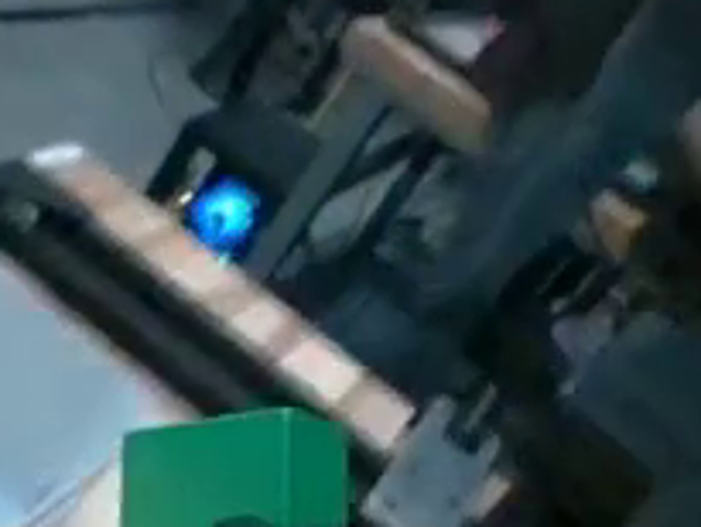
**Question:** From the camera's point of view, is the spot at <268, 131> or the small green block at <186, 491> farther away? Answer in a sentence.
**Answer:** In this photo, of the small green block at <186, 491> and the spot at <268, 131>, the more distant one is the spot at <268, 131>.

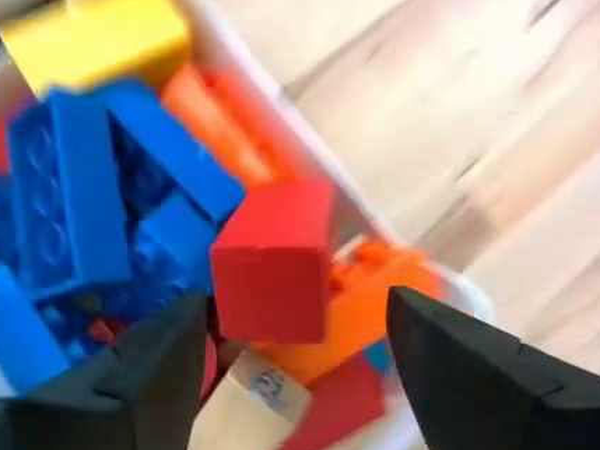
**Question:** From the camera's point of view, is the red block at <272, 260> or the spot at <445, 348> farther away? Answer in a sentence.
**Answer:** In this photo, of the spot at <445, 348> and the red block at <272, 260>, the more distant one is the red block at <272, 260>.

